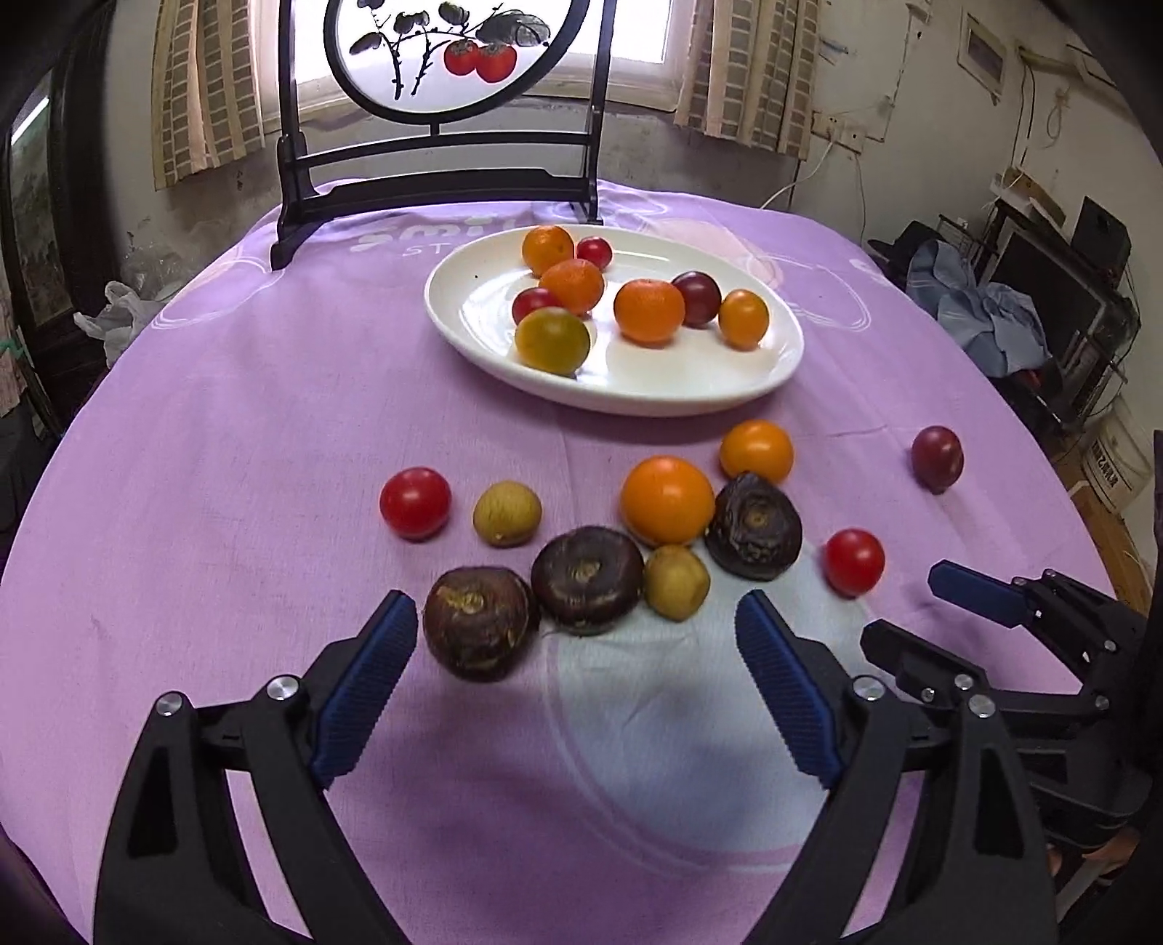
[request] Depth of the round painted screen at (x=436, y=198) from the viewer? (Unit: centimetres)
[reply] The distance between the lens and the round painted screen at (x=436, y=198) is 40.8cm.
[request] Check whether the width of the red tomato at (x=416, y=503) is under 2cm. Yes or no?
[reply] no
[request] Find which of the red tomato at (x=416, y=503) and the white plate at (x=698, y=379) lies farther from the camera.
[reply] Of the red tomato at (x=416, y=503) and the white plate at (x=698, y=379), the one farther from the camera is the white plate.
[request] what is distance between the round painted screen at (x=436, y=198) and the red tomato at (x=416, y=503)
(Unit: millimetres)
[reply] distance from the round painted screen at (x=436, y=198) to the red tomato at (x=416, y=503) is roughly 410mm
